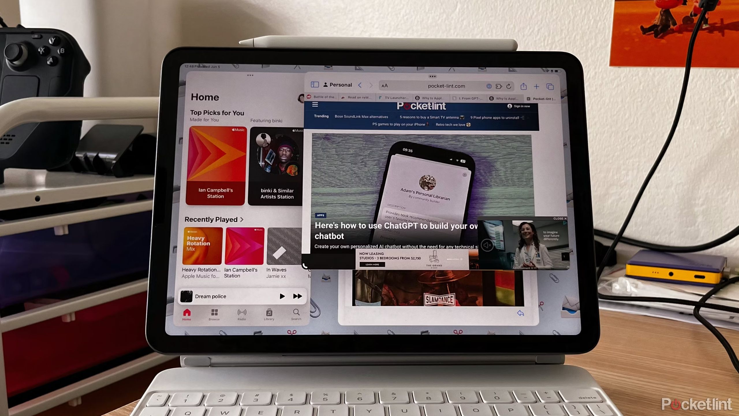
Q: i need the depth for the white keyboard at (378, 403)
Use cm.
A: approximately 30cm
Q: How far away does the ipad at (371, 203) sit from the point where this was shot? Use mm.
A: approximately 336mm
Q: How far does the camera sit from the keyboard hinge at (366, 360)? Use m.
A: approximately 0.33m
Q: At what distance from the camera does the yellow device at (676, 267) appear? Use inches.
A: approximately 18in
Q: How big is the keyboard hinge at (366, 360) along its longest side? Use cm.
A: approximately 22cm
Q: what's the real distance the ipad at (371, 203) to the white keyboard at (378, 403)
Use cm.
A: approximately 11cm
